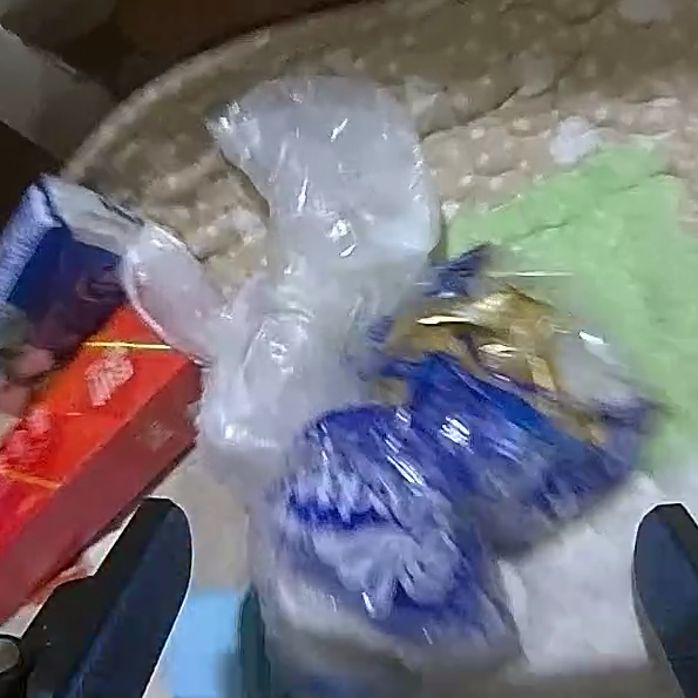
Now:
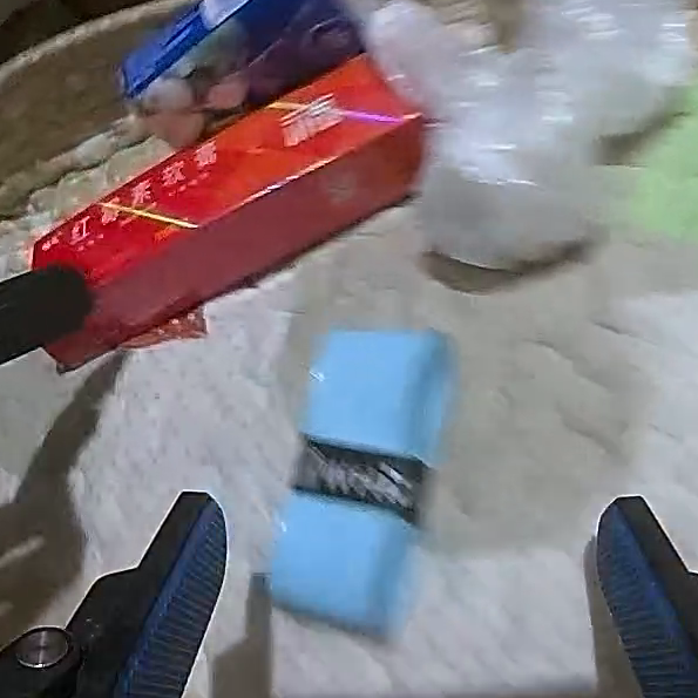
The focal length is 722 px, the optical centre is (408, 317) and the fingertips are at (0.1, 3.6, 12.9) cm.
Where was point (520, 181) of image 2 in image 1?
[268, 444]
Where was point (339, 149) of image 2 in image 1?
[139, 401]
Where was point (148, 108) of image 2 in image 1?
out of view
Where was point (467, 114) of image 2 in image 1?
[216, 366]
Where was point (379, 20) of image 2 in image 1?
[131, 264]
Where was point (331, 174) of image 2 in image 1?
[141, 423]
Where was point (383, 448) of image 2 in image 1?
out of view
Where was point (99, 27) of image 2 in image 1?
out of view
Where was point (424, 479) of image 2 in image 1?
out of view
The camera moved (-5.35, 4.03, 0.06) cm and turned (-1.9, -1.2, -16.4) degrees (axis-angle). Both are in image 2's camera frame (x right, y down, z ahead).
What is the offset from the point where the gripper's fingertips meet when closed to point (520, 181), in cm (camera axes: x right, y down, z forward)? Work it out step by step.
In image 1: (268, 444)
Lens distortion: small
Without the rotation = (268, 444) rotated by (1.9, 1.2, 16.4) degrees = (258, 377)
Parallax in x = 258 - 520 = -262 px
Pixels from centre = 258 - 408 = -150 px
Depth = (focal length * move right - pixels from centre * move ahead) / parallax = (722 * (-5.35) - (-150) * 0.06) / (-262) = (-3862.7 - (-9)) / (-262) = -3853.7 / (-262) = 14.7 cm
Right of the camera = (x - centre x) * depth / focal length = (520 - 408) * 14.7 / 722 = 2.3 cm
Down from the camera = (y - centre y) * depth / focal length = (181 - 317) * 14.7 / 722 = -2.8 cm
From the fingertips = (right, down, depth) - fingertips = (2.3, -2.8, 14.7) - (0.1, 3.6, 12.9) = (2.2, -6.4, 1.8) cm
Between the fingers? no
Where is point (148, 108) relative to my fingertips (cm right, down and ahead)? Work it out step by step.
In image 1: out of view, so can't triangulate
Estimated depth: about 19.2 cm
Right of the camera: about -7.5 cm
Down from the camera: about -6.0 cm
From the fingertips = (right, down, depth) - fingertips = (-7.5, -6.0, 19.2) - (0.1, 3.6, 12.9) = (-7.6, -9.6, 6.3) cm
Between the fingers? no
